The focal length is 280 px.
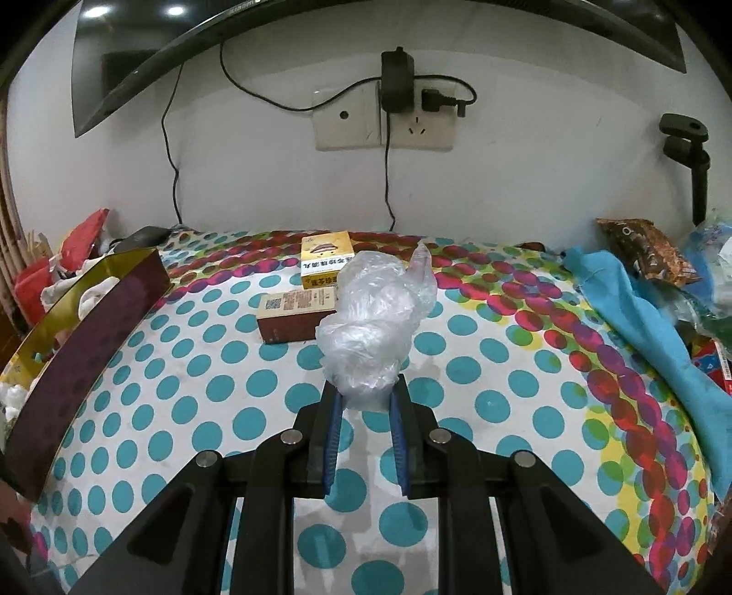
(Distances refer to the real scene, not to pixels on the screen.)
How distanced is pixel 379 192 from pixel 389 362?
0.930 ft

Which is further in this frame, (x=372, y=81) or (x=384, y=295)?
(x=372, y=81)

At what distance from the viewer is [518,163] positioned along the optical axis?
0.874 feet

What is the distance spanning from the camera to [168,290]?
0.294 meters

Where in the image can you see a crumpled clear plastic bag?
(375, 315)

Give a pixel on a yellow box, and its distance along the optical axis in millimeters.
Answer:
[326,258], 257 millimeters

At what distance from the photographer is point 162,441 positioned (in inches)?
5.61

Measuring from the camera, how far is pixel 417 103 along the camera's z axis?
0.815 ft

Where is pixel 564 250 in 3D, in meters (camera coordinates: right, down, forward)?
(0.275, -0.084, 0.312)

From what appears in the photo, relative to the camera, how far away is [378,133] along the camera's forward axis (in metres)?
0.285

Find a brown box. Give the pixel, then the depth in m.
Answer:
(295, 315), 0.199 m

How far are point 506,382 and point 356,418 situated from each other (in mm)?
104

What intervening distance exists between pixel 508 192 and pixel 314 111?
26.0cm

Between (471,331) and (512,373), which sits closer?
(512,373)

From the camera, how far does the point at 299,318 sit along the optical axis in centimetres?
20.2

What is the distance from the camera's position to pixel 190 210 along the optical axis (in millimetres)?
421

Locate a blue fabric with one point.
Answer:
(641, 320)

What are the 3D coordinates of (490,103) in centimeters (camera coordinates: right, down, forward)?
(14.1, -23.4, 23.1)

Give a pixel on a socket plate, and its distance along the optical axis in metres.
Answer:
(384,121), 0.273 metres

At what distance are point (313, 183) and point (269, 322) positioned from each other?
0.233 metres

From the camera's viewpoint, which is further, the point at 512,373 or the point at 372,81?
the point at 372,81

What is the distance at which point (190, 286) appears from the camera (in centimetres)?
29.6
